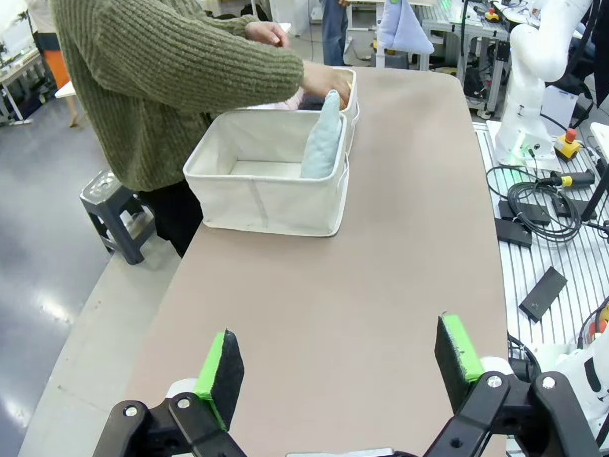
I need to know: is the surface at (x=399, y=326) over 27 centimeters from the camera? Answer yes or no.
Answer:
Yes.
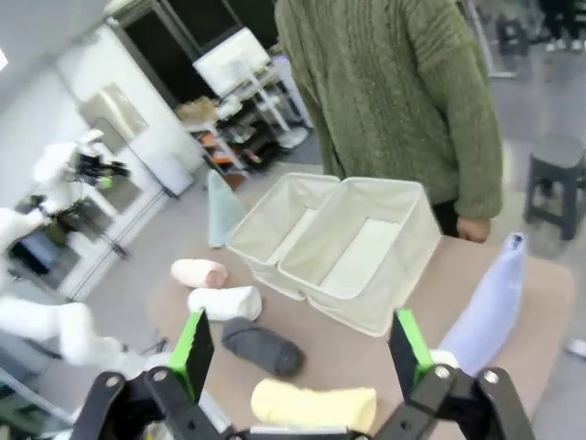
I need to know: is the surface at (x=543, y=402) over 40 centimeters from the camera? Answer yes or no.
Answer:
Yes.
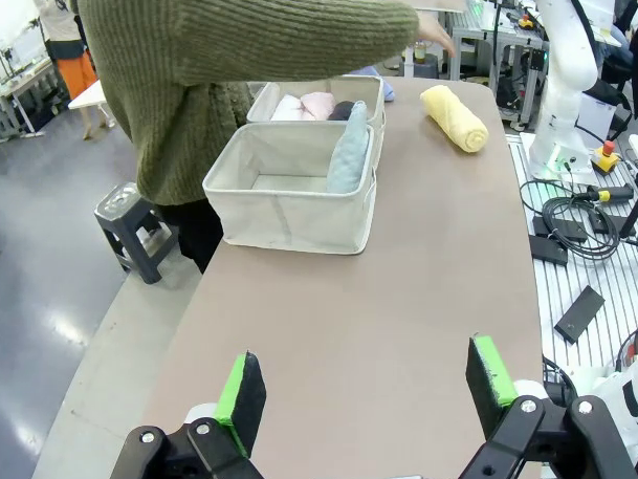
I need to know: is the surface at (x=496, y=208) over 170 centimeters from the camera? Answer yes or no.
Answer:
No.
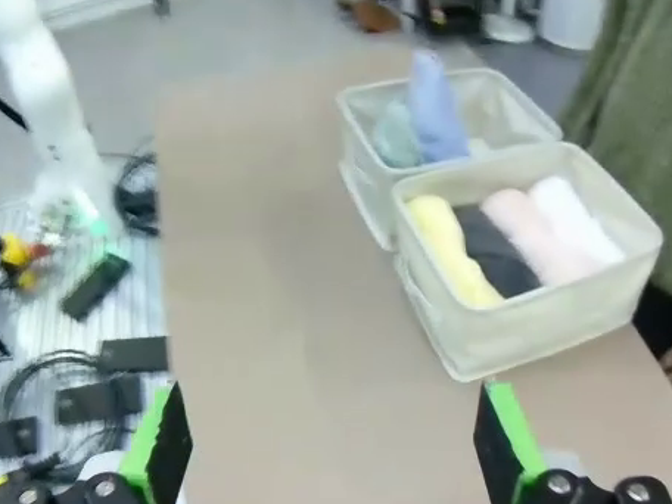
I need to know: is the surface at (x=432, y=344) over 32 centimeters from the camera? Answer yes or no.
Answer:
Yes.
